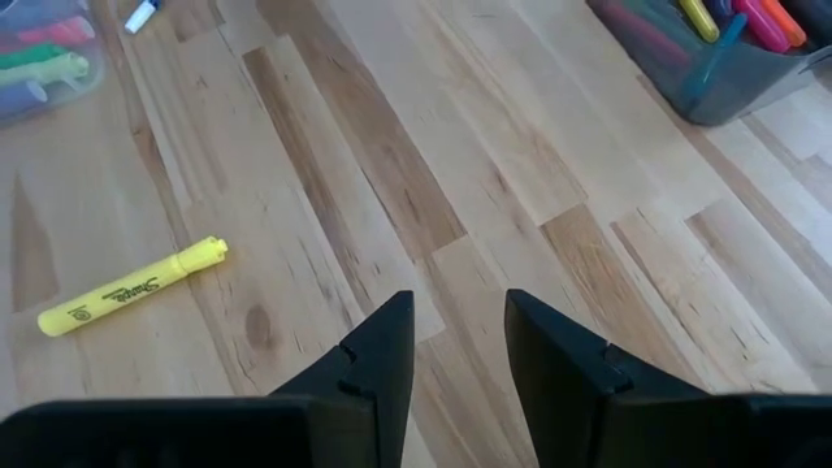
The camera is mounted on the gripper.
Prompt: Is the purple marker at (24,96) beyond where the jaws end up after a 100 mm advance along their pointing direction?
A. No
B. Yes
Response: B

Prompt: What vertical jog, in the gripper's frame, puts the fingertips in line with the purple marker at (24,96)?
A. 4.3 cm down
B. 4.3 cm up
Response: B

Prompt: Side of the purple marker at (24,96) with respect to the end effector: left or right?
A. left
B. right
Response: A

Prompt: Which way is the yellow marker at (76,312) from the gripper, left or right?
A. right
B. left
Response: B

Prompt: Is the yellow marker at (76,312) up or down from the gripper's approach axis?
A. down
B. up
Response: A

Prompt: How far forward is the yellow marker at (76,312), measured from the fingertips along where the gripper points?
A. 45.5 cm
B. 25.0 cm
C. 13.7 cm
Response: C

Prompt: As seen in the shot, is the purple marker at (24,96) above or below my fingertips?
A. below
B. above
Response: B

